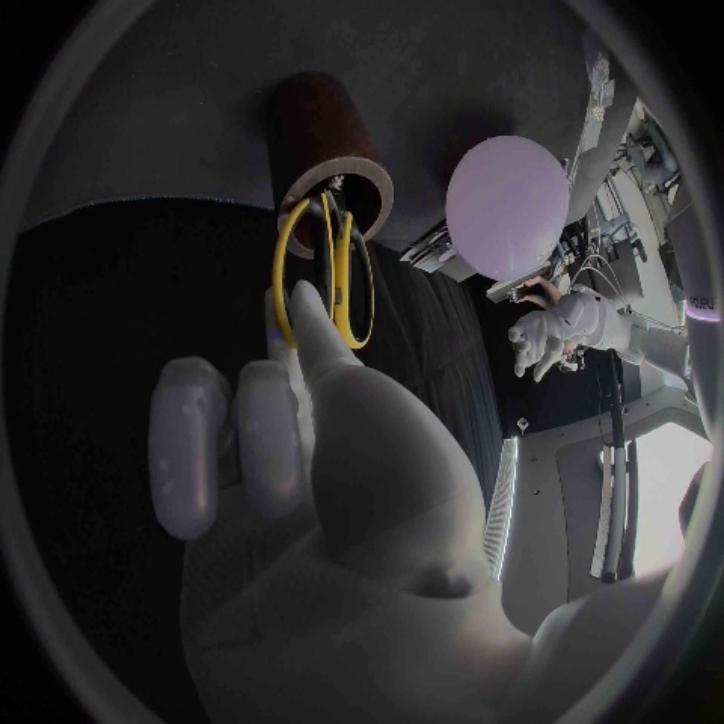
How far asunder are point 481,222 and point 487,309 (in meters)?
2.842

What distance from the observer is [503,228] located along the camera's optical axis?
0.604ft

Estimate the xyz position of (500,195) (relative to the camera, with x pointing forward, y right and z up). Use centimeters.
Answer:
(16.9, 16.5, 15.3)

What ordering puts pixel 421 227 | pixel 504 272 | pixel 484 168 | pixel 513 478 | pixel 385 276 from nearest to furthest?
pixel 484 168 → pixel 504 272 → pixel 421 227 → pixel 385 276 → pixel 513 478

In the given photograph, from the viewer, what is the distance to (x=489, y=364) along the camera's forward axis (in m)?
2.474

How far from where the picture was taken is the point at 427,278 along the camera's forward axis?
1.370 metres

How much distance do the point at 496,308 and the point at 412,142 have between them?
2.870 metres

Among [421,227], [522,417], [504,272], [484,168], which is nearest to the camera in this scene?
[484,168]

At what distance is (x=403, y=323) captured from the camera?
97.2cm

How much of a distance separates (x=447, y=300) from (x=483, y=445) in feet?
3.693

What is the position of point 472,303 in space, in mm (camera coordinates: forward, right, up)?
(2405, 1549, 608)

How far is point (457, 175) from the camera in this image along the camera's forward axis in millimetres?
204

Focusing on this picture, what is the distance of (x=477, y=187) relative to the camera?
0.608 ft

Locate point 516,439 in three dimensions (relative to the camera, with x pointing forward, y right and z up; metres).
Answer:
(2.263, 2.259, -0.888)

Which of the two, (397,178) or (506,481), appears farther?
(506,481)

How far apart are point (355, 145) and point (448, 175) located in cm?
24.0

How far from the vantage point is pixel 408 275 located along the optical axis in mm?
1135

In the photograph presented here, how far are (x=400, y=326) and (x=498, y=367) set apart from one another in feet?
7.641

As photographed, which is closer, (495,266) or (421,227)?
(495,266)

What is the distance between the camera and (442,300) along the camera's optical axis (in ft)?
4.915

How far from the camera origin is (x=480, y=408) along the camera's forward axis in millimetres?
1729

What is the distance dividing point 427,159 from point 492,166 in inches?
3.52

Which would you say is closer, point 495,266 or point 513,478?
point 495,266
